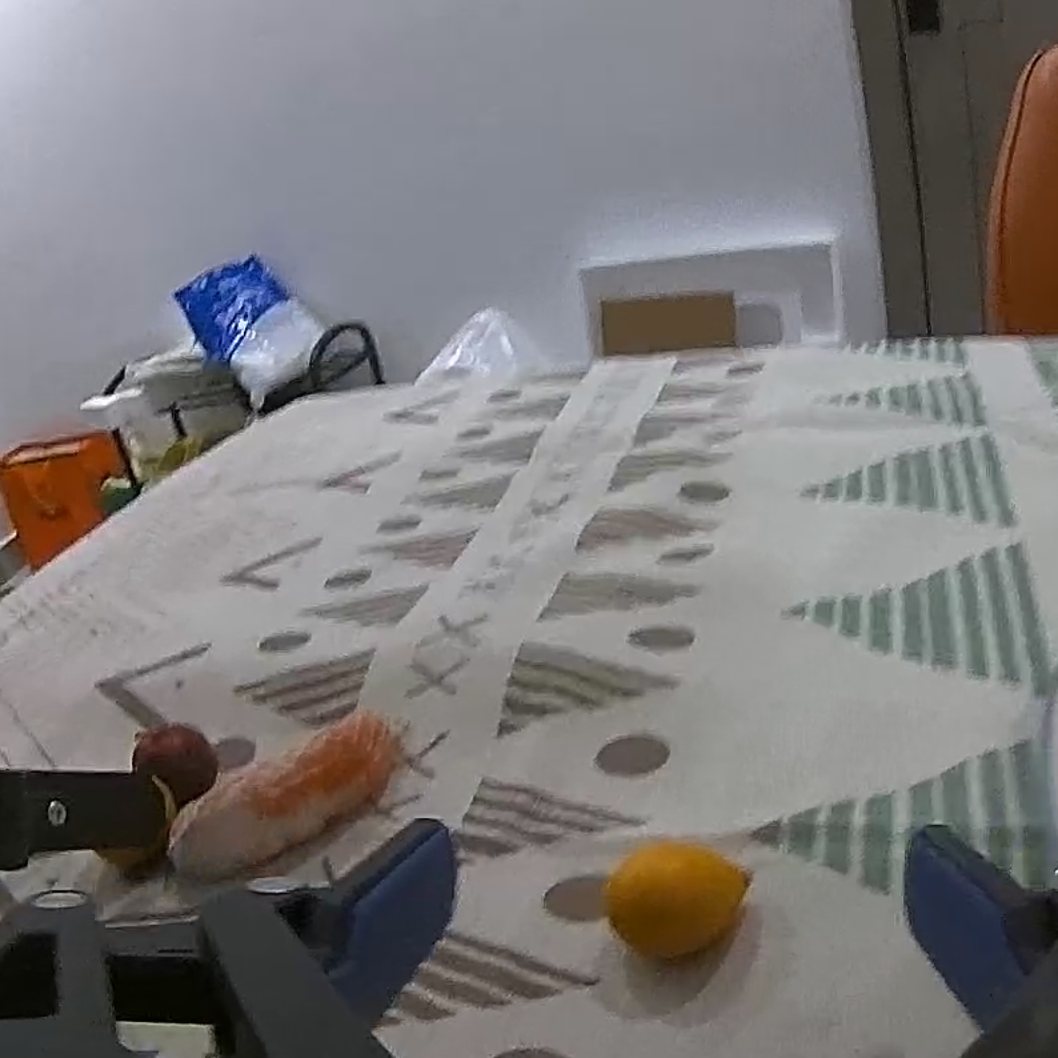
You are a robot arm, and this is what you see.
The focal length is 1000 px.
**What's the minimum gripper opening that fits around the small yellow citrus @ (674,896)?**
Around 25 mm.

